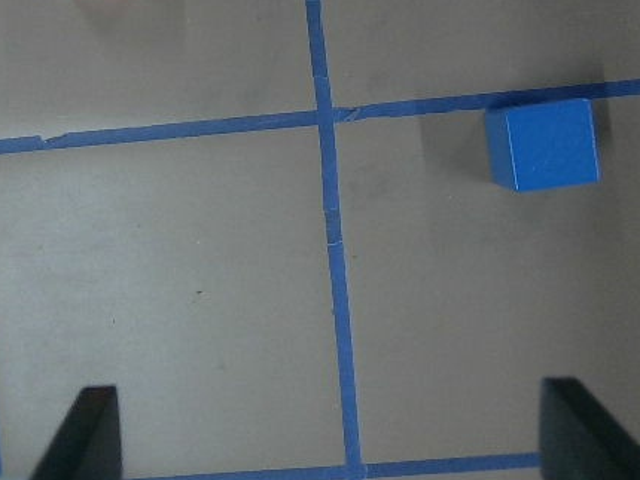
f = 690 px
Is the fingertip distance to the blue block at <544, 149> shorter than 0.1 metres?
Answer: No.
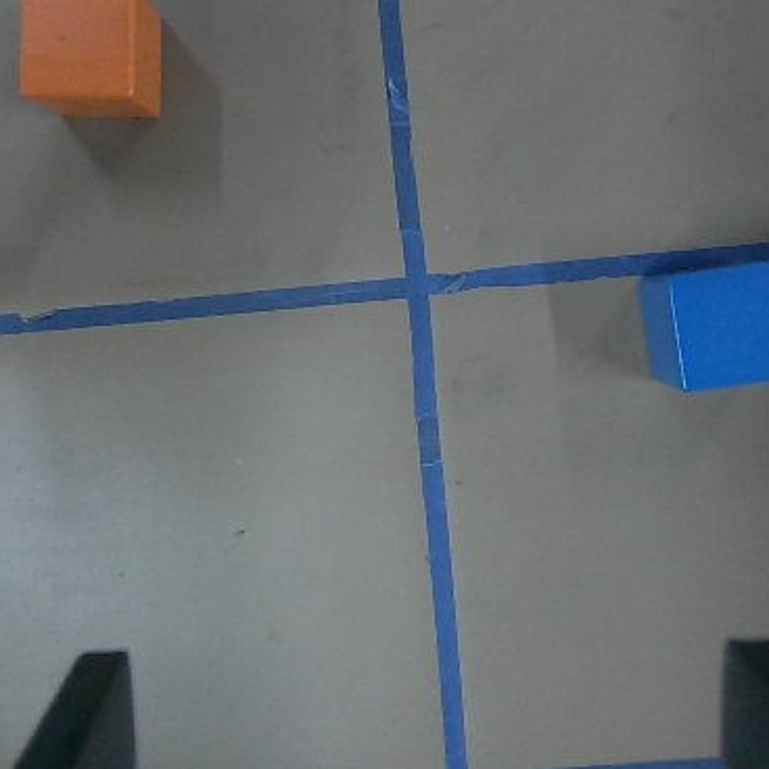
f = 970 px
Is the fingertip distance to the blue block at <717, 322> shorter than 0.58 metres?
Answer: Yes.
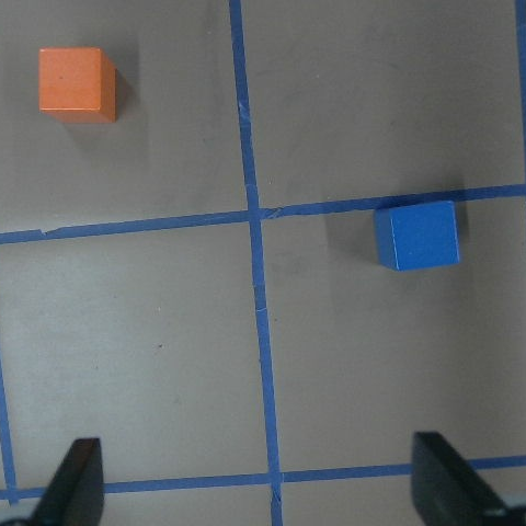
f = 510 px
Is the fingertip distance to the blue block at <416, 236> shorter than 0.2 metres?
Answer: No.
